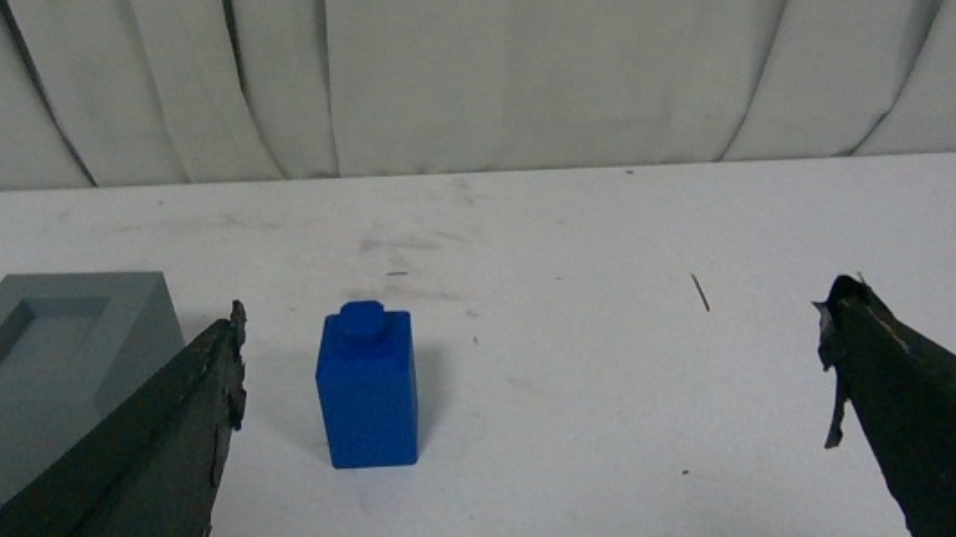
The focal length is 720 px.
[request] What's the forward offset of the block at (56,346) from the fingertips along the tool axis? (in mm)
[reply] 194 mm
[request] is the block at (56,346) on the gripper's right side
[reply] No
